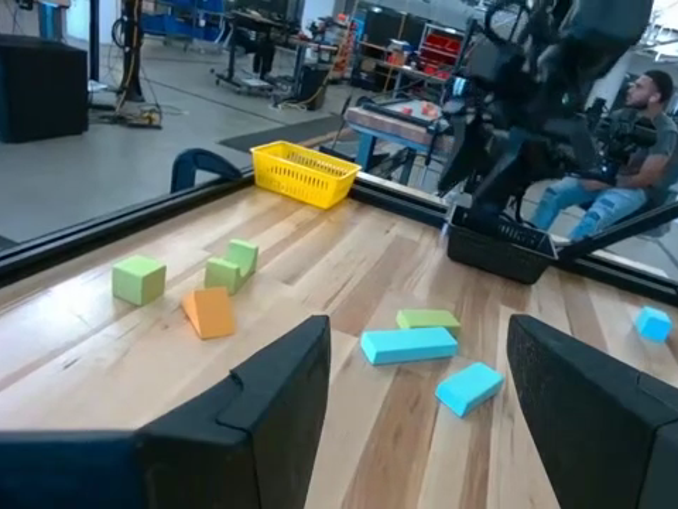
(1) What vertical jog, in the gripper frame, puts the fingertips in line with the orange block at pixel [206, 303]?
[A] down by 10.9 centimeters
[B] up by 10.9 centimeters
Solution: [A]
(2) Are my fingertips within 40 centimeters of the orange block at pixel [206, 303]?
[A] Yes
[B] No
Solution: [A]
